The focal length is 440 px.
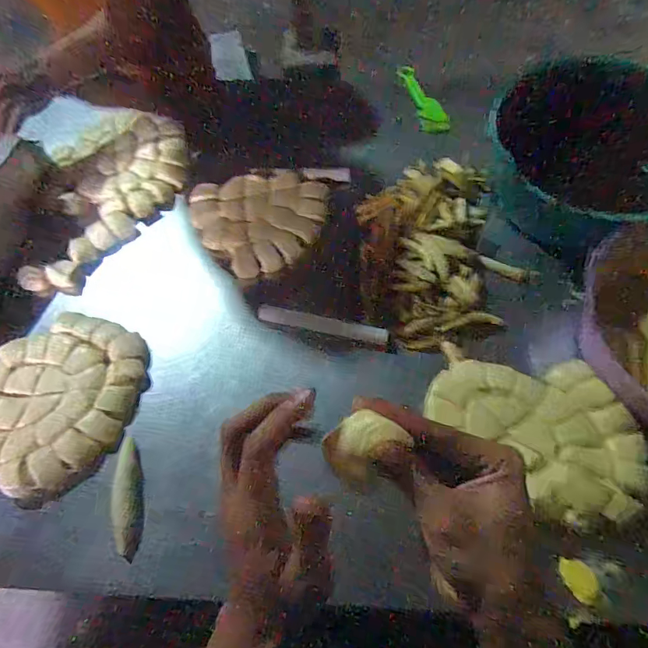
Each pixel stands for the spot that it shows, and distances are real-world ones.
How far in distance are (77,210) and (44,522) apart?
479mm

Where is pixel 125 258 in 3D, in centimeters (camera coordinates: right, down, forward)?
(-32.5, -10.7, 72.1)

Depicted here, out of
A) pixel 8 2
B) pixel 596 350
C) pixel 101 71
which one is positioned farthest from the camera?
pixel 101 71

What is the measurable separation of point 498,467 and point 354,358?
36.1 centimetres

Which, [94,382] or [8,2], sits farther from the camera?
[8,2]

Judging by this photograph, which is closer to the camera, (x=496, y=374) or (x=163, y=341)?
(x=496, y=374)

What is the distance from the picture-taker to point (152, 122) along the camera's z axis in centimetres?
81.3

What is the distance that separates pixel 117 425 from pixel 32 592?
20.4cm

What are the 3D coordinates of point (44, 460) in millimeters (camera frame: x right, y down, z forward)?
(-350, 171, 550)

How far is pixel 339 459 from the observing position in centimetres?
26.1

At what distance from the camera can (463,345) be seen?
60.3 centimetres

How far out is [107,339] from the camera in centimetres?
62.3

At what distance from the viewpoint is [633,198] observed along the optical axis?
0.608 m

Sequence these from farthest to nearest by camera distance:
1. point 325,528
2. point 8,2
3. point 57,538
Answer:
1. point 8,2
2. point 57,538
3. point 325,528

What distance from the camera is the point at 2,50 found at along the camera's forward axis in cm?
67.2

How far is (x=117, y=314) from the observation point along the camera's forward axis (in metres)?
0.700

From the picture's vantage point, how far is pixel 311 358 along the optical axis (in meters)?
0.624

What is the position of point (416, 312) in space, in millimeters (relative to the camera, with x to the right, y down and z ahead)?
(131, -16, 623)

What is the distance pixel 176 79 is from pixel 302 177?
0.331 metres

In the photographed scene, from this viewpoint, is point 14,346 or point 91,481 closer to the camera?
point 91,481

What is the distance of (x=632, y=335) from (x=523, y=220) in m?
0.230

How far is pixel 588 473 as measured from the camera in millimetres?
502

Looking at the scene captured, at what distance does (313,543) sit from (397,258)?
0.475 meters
